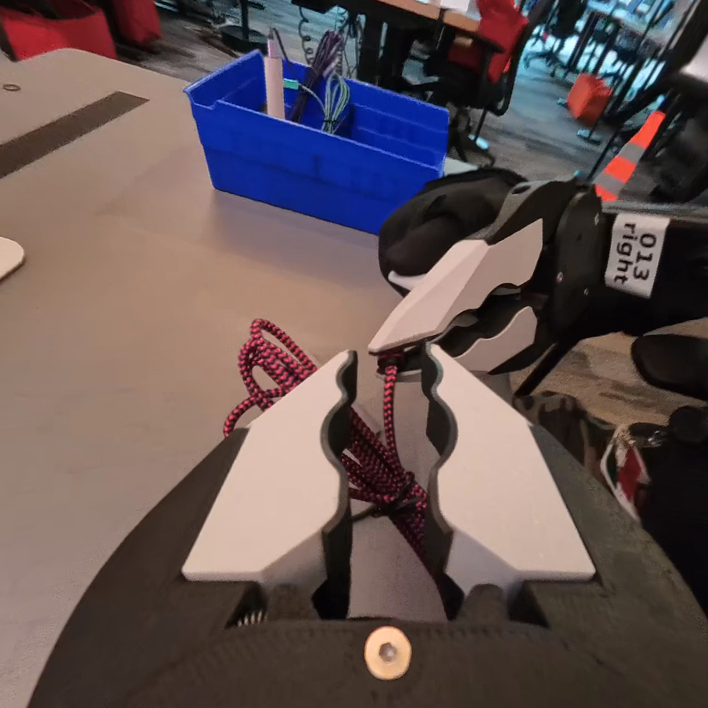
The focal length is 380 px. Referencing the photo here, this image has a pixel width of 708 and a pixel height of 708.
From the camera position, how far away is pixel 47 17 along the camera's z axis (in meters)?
2.256

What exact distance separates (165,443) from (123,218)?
0.291 meters

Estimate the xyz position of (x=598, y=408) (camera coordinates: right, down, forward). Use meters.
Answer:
(0.948, 0.213, 1.354)

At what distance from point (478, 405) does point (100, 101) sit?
766 millimetres

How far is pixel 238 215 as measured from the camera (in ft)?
1.620

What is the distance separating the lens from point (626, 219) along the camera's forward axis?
19.5 centimetres

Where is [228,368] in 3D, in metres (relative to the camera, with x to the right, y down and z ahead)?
(-0.105, 0.015, 0.335)

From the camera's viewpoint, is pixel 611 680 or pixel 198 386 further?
pixel 198 386

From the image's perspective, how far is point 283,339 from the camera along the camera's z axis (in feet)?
0.601

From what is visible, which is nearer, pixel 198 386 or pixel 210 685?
pixel 210 685

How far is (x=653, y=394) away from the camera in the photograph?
4.808 feet

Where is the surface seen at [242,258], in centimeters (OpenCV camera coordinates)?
(-11.8, -10.0, 43.8)

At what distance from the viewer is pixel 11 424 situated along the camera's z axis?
278mm

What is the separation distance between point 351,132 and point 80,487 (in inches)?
22.79

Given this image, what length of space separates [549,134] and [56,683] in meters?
4.431

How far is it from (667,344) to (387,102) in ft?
1.631

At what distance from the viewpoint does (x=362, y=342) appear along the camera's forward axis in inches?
14.92

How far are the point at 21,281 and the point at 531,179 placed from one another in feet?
9.776

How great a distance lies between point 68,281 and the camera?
37.7 cm

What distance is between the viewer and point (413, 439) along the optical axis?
0.310 metres
